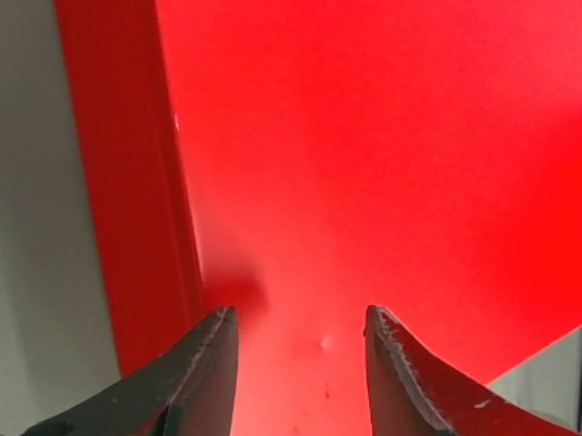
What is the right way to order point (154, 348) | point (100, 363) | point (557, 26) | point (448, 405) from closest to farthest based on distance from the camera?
point (448, 405) → point (154, 348) → point (100, 363) → point (557, 26)

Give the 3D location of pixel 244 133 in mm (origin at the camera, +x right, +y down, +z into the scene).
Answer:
(-12, -23, 158)

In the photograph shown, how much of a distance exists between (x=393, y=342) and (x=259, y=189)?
0.066 metres

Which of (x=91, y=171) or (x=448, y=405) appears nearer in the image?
(x=448, y=405)

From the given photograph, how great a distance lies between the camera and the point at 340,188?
0.180m

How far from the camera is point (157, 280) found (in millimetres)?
165

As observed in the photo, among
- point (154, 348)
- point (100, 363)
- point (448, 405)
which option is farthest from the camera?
point (100, 363)

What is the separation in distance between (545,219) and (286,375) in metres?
0.153

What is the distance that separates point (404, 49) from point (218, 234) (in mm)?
93

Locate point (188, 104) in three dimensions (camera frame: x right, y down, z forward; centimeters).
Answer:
(-2.6, -2.8, 14.8)

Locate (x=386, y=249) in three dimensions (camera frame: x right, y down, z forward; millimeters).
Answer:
(32, 11, 193)

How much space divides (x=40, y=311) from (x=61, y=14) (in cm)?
9.3

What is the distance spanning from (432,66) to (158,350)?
5.24 inches

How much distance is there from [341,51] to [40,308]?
12.4cm

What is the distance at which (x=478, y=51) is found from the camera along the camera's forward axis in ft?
0.728

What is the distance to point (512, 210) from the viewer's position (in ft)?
0.791

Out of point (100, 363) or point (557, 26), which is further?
point (557, 26)

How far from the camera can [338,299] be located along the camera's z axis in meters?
0.181

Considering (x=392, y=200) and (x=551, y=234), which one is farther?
(x=551, y=234)

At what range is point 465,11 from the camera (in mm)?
216

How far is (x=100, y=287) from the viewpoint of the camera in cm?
19.7

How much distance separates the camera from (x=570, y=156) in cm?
27.1

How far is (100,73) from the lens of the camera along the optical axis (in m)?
0.169
